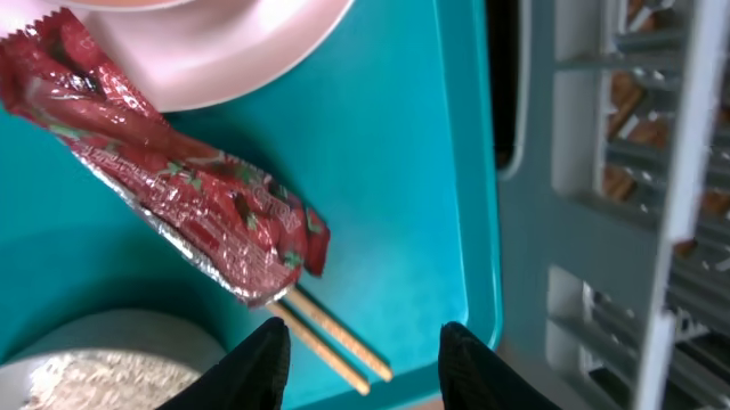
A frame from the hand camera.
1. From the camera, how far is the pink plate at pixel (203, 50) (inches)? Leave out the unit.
5.6
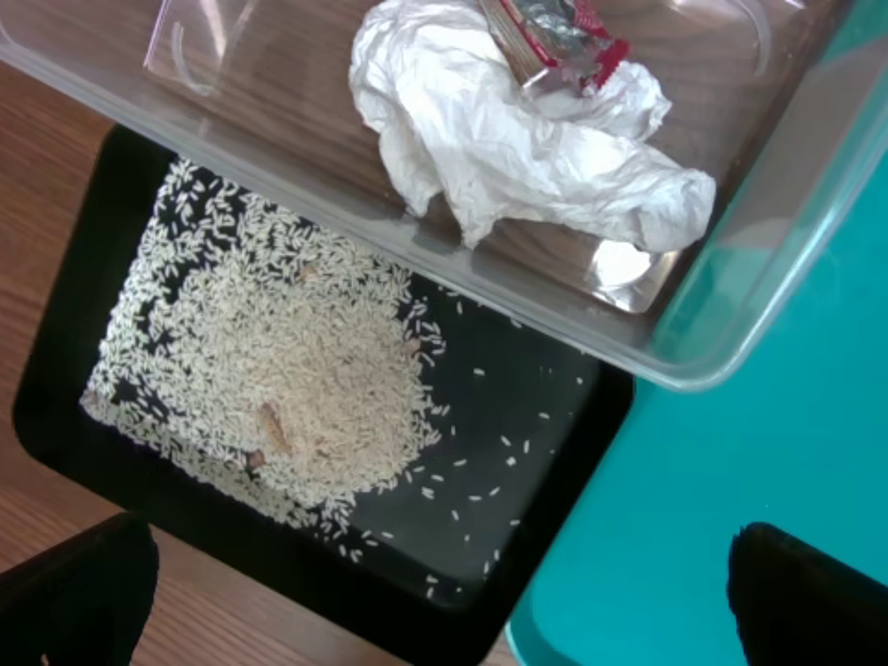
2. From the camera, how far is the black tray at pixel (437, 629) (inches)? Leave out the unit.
12.6
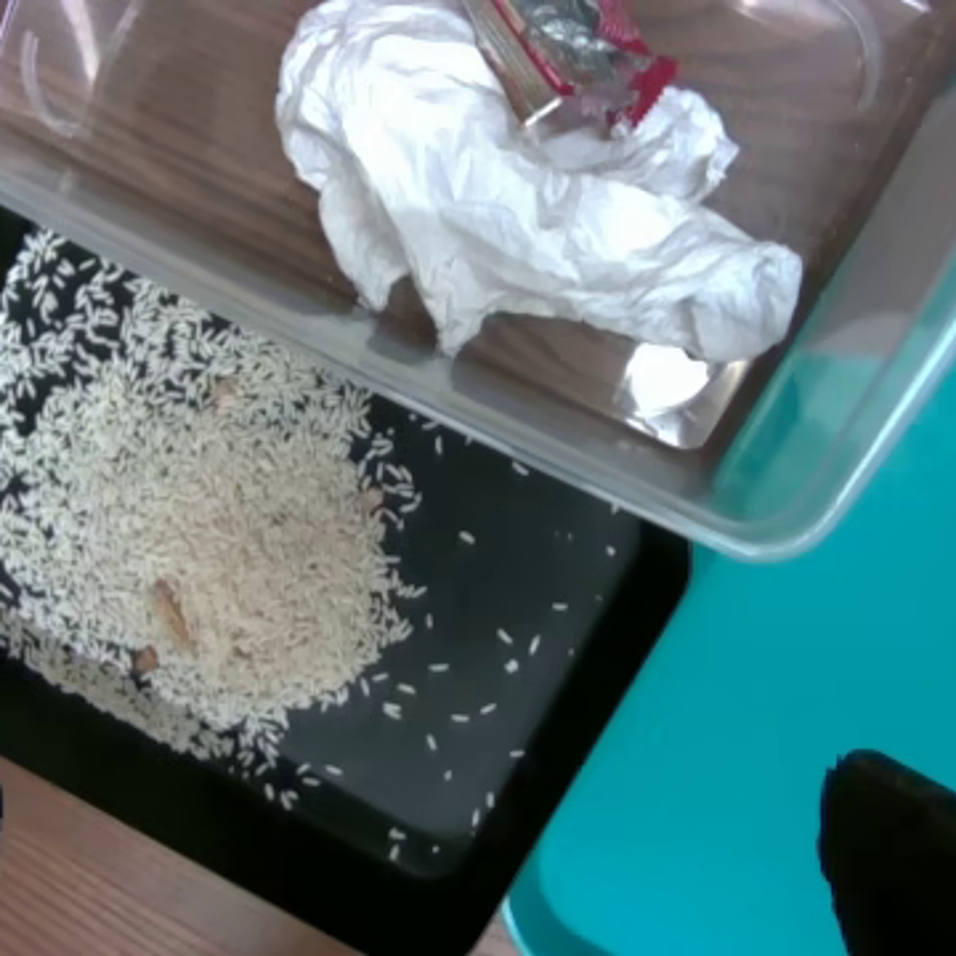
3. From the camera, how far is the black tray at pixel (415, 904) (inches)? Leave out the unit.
12.6
